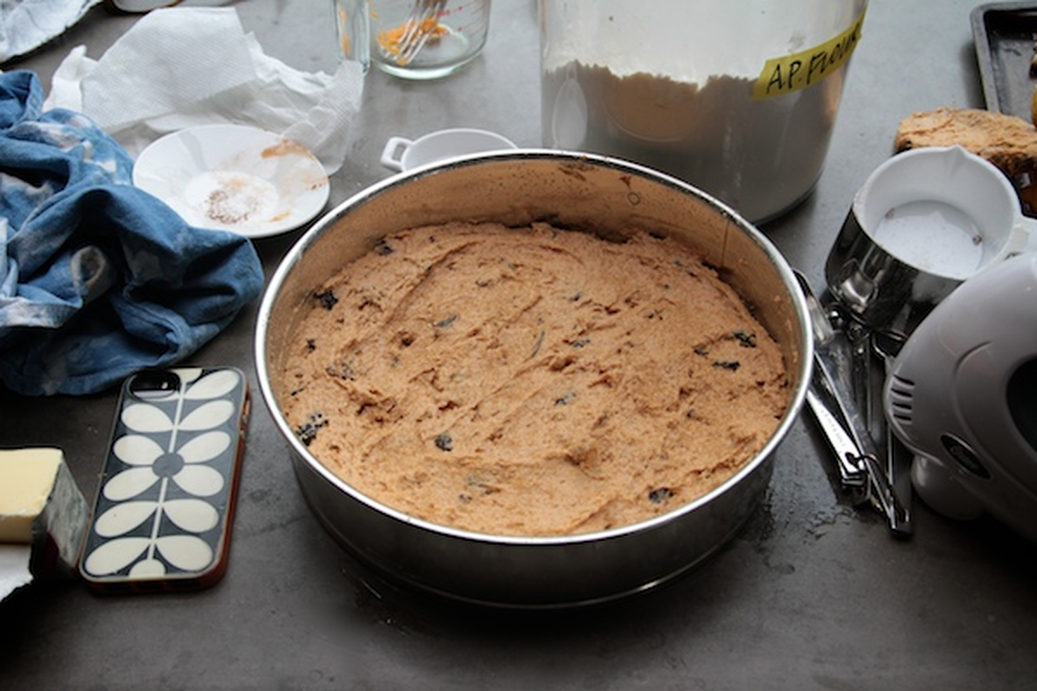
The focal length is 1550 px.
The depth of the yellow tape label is 772 mm.
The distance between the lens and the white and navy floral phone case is 725 mm.
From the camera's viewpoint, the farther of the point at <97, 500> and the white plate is the white plate.
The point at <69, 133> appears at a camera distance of 815 mm.
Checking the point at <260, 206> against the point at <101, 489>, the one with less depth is the point at <101, 489>.
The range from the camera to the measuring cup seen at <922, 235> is 785 mm.
